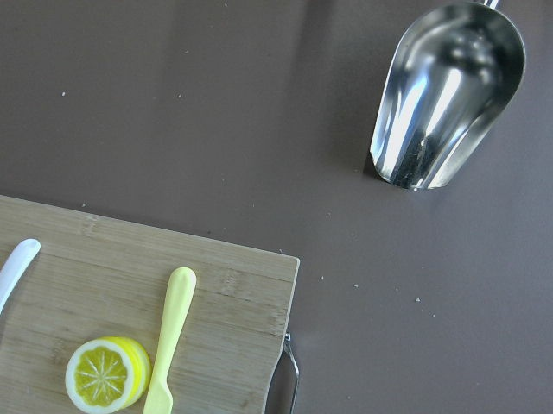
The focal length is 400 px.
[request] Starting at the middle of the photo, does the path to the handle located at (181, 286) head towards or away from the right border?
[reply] away from
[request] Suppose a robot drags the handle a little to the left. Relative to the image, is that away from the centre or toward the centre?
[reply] away from the centre
